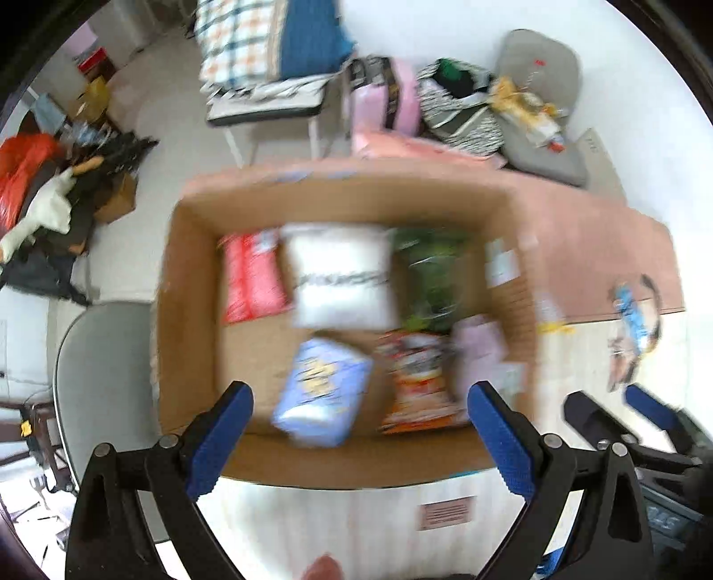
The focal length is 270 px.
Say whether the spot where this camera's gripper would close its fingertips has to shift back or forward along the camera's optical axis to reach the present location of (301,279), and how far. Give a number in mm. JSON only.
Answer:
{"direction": "forward", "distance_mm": 124}

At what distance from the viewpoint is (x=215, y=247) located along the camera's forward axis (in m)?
0.292

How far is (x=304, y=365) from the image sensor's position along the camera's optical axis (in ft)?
0.854

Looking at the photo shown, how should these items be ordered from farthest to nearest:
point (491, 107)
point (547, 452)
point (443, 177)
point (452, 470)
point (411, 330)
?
1. point (491, 107)
2. point (411, 330)
3. point (443, 177)
4. point (452, 470)
5. point (547, 452)

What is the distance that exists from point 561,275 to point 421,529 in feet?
1.357

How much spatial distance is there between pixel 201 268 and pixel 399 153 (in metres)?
0.738

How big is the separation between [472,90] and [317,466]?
3.775 ft

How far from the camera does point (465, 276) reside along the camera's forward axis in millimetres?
310

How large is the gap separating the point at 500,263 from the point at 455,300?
0.066m

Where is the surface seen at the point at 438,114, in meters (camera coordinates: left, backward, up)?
(-0.262, -0.715, 0.621)

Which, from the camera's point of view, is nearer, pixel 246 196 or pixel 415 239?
pixel 246 196

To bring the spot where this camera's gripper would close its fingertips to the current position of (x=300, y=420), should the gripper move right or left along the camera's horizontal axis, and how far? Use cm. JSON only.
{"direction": "left", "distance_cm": 5.7}

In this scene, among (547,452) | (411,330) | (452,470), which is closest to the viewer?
(547,452)

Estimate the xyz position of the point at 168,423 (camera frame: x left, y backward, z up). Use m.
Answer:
(0.170, -0.184, -0.107)

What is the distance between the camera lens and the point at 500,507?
10.78 inches

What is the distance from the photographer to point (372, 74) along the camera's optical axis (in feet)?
2.124

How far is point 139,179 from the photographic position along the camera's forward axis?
1.116 meters

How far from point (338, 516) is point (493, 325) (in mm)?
295

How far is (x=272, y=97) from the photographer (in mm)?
679

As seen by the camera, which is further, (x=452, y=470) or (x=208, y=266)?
(x=208, y=266)

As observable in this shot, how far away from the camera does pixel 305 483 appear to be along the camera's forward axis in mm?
173

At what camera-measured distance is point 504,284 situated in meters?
0.254

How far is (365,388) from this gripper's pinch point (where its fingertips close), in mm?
168

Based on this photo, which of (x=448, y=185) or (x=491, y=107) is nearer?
(x=448, y=185)

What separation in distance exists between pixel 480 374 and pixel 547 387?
15.6 cm

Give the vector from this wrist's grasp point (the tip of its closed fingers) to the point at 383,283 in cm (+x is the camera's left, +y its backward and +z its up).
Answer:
(-2.5, -13.0, 5.5)

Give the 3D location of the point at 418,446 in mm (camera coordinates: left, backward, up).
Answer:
(-58, -232, -137)
